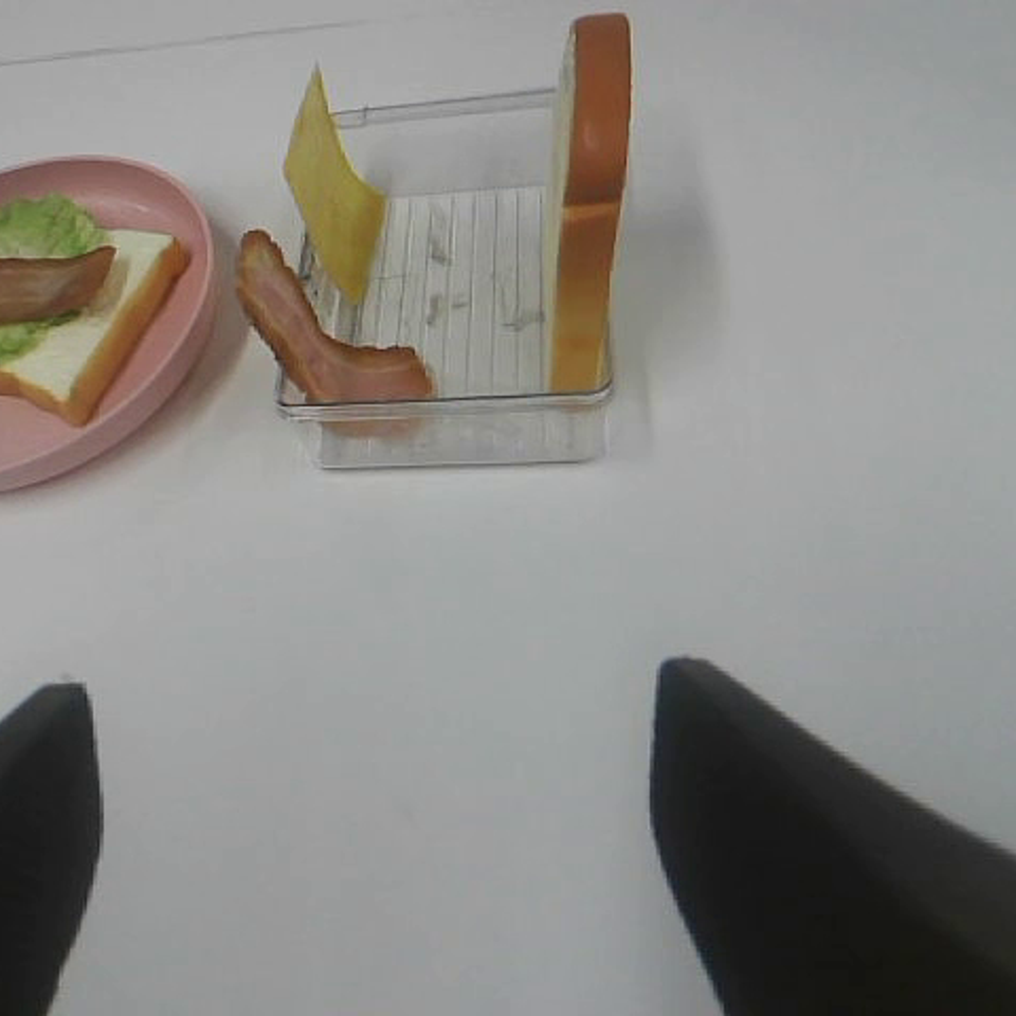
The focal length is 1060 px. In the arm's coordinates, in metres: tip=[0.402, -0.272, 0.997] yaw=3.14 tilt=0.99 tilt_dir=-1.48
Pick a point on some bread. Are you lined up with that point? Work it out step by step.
Bread: pixel (585, 185)
Going straight down, the gripper lands: below the image
Gap right in the image ≈ 0.065 m
Gap up in the image ≈ 0.244 m
Image right, in the arm's axes = (cos(yaw), sin(yaw)) = (cos(3.14), sin(3.14)) = (-1.000, 0.002)
Image up, in the arm's axes = (-sin(yaw), cos(yaw)) = (-0.002, -1.000)
Move = gap right * image right + gap up * image up = 0.065 * (-1.000, 0.002) + 0.244 * (-0.002, -1.000) = (-0.065, -0.244) m
New position = tip + move = (0.402, -0.272) + (-0.065, -0.244) = (0.337, -0.516) m
Length of the move = sqrt((-0.065)^2 + (-0.244)^2) = 0.253 m
Lined up (within 0.02 m)? 0.253 >= 0.02, so no
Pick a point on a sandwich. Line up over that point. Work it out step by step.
Sandwich: pixel (26, 301)
Going straight down, the gripper lands: below the image
Gap right in the image ≈ -0.182 m
Gap up in the image ≈ 0.313 m
Image right, in the arm's axes = (cos(yaw), sin(yaw)) = (cos(3.14), sin(3.14)) = (-1.000, 0.002)
Image up, in the arm's axes = (-sin(yaw), cos(yaw)) = (-0.002, -1.000)
Move = gap right * image right + gap up * image up = -0.182 * (-1.000, 0.002) + 0.313 * (-0.002, -1.000) = (0.181, -0.313) m
New position = tip + move = (0.402, -0.272) + (0.181, -0.313) = (0.583, -0.585) m
Length of the move = sqrt(0.181^2 + (-0.313)^2) = 0.362 m
Lined up before the move (within 0.02 m)? 0.362 >= 0.02, so no
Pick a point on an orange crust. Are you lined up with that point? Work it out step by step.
Orange crust: pixel (125, 333)
Going straight down, the gripper lands: below the image
Gap right in the image ≈ -0.137 m
Gap up in the image ≈ 0.300 m
Image right, in the arm's axes = (cos(yaw), sin(yaw)) = (cos(3.14), sin(3.14)) = (-1.000, 0.002)
Image up, in the arm's axes = (-sin(yaw), cos(yaw)) = (-0.002, -1.000)
Move = gap right * image right + gap up * image up = -0.137 * (-1.000, 0.002) + 0.300 * (-0.002, -1.000) = (0.136, -0.300) m
New position = tip + move = (0.402, -0.272) + (0.136, -0.300) = (0.538, -0.572) m
Length of the move = sqrt(0.136^2 + (-0.300)^2) = 0.329 m
Lined up (within 0.02 m)? 0.329 >= 0.02, so no
